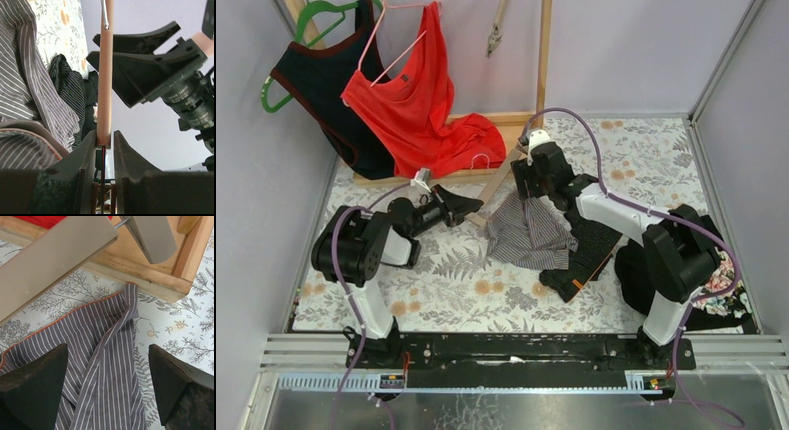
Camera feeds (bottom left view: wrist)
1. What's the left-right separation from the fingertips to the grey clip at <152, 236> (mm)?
From here, 28 millimeters to the right.
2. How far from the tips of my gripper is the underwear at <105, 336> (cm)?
The gap is 8 centimeters.
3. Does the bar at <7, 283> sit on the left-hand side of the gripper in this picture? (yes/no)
Yes
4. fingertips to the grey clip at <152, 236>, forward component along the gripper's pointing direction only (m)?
Around 0.04 meters to go.
